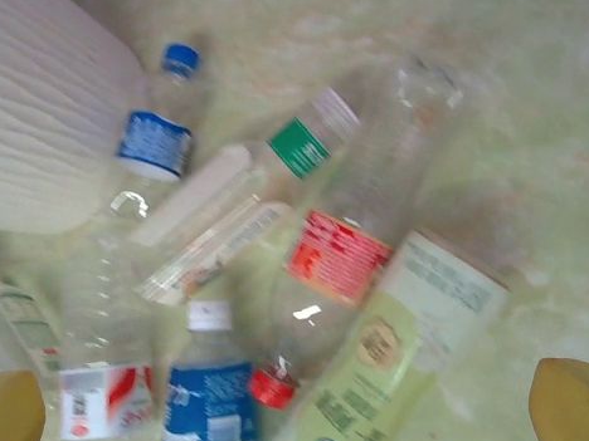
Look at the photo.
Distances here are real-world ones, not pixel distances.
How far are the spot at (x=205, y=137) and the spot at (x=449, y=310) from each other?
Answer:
Approximately 0.26 m.
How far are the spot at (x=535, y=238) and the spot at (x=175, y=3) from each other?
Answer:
Approximately 0.39 m.
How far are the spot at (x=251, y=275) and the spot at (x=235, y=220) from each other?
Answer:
Approximately 0.07 m.
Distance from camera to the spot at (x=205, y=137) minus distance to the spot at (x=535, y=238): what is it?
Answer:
Approximately 0.12 m.
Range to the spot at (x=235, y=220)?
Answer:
Approximately 0.34 m.
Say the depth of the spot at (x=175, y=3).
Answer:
Approximately 0.48 m.
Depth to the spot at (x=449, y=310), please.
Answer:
Approximately 0.27 m.
